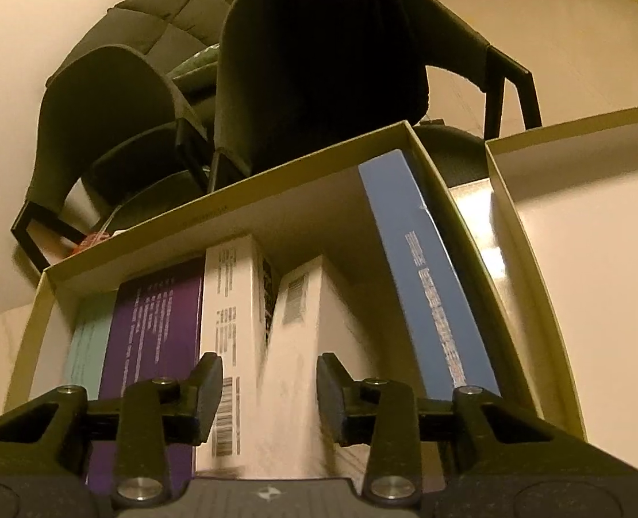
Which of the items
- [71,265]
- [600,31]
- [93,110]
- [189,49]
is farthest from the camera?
[600,31]

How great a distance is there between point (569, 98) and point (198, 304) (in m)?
1.66

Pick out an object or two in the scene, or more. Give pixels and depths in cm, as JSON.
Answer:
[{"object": "white pack", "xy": [304, 370], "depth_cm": 17.0}]

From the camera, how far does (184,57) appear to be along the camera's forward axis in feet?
4.41

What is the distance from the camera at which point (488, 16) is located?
1891mm

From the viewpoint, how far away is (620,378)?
0.612 ft

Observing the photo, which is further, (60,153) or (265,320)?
(60,153)

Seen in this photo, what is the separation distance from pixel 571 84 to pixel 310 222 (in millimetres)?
1698

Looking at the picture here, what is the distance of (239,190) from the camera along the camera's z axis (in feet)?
0.70

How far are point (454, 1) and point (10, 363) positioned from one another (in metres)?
2.62

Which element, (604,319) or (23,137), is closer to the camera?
(604,319)

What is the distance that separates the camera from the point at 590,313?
0.21 meters

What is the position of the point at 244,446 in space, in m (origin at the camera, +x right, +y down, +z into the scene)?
(-0.029, 0.076, 0.160)

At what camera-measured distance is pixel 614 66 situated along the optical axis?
4.523ft

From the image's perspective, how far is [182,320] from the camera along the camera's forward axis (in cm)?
21.1

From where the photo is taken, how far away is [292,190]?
217 millimetres

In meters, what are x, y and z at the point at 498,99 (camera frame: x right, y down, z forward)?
(0.307, -0.266, 0.645)

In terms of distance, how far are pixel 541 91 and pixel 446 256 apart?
1.66 metres
